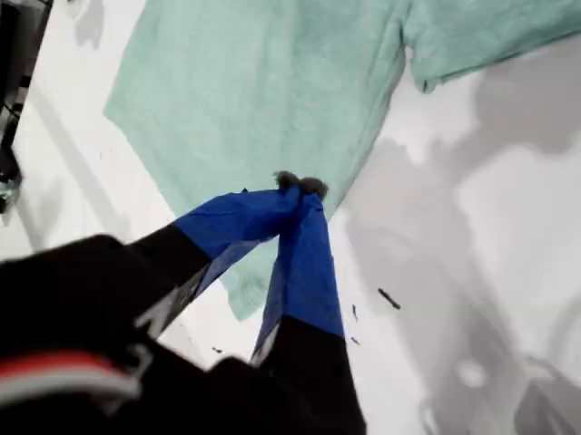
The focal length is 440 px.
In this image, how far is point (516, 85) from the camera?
22.3cm

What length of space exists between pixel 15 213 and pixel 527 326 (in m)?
0.604

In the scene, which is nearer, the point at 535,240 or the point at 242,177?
the point at 535,240

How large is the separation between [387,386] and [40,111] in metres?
0.502

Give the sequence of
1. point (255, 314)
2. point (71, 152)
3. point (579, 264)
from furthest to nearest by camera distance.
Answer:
point (71, 152), point (255, 314), point (579, 264)

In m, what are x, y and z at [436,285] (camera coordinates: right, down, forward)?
(0.084, 0.039, 0.252)

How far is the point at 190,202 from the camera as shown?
37.9 centimetres

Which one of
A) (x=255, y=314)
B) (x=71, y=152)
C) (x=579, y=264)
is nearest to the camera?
(x=579, y=264)

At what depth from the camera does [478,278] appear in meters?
0.238

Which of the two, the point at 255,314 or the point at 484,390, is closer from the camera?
the point at 484,390

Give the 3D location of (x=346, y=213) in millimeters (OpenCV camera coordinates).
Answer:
(37, -3, 284)

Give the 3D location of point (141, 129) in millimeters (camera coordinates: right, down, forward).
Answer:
(-136, -82, 414)

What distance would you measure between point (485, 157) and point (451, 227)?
0.133 feet

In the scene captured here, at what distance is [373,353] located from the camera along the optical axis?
0.912 feet

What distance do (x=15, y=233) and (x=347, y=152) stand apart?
1.668ft

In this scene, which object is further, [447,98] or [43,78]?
[43,78]

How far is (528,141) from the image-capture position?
22.1 cm

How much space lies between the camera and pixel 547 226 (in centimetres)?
21.8

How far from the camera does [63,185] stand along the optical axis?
20.12 inches

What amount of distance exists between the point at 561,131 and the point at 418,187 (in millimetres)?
73

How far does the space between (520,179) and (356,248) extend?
10.0cm

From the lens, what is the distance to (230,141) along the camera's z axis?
346 millimetres

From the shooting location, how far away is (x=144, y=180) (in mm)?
417
